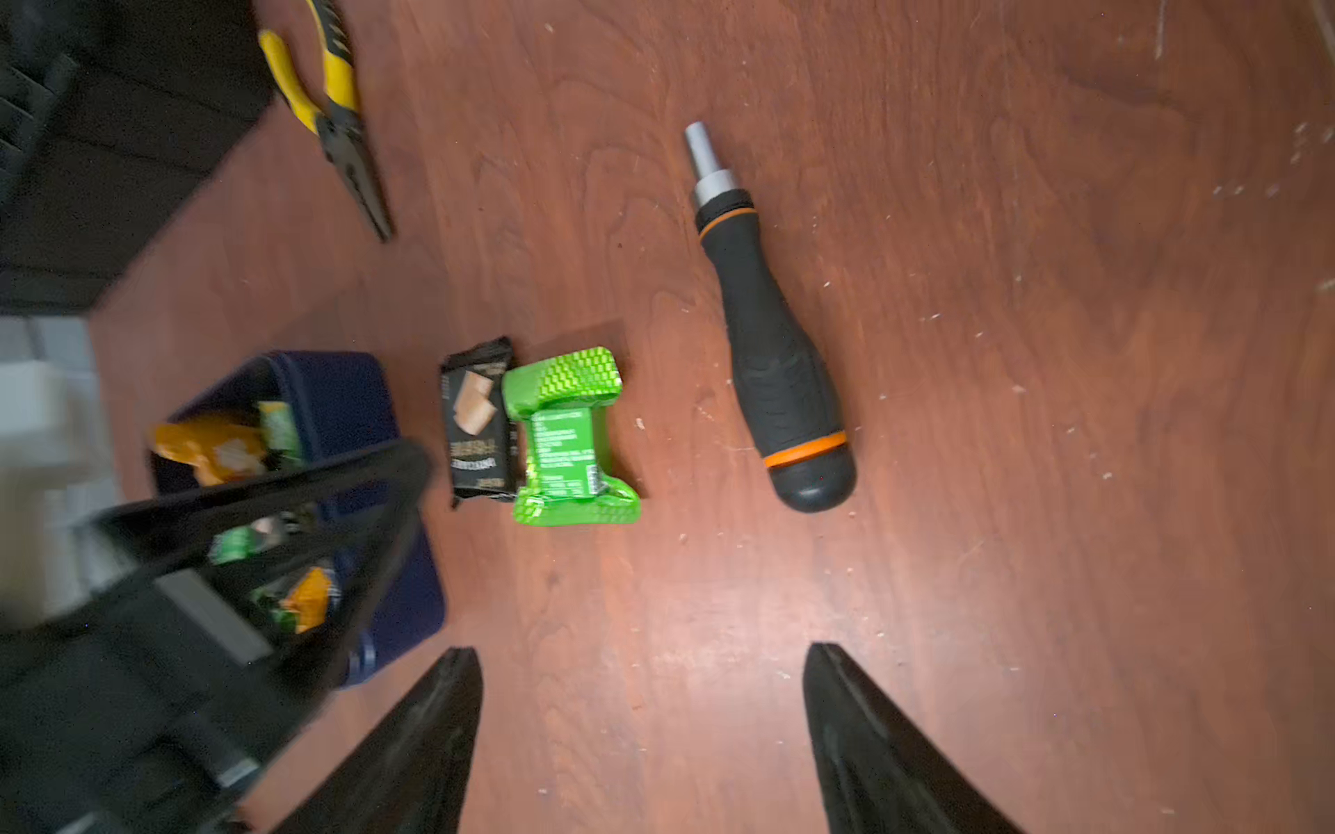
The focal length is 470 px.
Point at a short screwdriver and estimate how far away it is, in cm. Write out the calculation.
Location: (781, 377)
Edge pixels: (693, 166), (831, 507)
Size in the image = √((831 − 693)² + (507 − 166)²) = 368 px
Actual size ≈ 14.4 cm
Depth = focal length × actual size / size in the image = 470 × 14.4 / 368 = 18.4 cm
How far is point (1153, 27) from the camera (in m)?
0.148
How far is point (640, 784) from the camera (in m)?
0.253
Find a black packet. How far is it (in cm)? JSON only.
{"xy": [484, 453], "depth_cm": 26.0}
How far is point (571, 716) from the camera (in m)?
0.269
